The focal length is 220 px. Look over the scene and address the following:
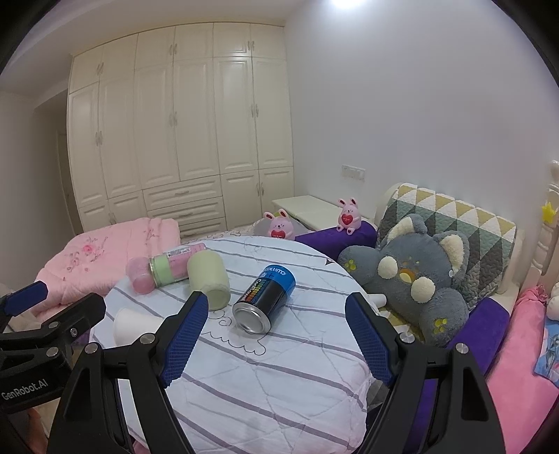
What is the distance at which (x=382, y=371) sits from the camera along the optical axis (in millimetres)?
65

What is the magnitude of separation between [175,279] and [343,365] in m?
0.362

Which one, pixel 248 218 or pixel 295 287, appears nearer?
pixel 295 287

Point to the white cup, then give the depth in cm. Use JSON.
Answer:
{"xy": [131, 323], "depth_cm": 23.4}

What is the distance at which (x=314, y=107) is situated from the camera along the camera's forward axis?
1.601 meters

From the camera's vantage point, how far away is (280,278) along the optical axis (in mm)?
347

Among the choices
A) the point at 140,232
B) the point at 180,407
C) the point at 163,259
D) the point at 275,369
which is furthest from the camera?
the point at 140,232

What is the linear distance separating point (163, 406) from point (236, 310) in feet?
0.871

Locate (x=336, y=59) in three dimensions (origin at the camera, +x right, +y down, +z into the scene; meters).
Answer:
(0.457, -1.348, 1.151)

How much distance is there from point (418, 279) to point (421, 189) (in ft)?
1.632

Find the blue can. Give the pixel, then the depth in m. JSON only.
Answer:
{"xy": [263, 299], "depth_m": 0.303}

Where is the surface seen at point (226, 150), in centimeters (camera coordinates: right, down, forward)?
(-46.9, -86.0, 193.1)

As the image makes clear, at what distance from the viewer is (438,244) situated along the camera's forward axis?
61.6cm

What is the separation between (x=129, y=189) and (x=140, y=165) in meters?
0.255

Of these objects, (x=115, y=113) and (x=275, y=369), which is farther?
(x=115, y=113)

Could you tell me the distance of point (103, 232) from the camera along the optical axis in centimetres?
121.1

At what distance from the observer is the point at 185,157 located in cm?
180.5

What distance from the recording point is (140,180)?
170.2 cm

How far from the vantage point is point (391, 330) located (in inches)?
3.04
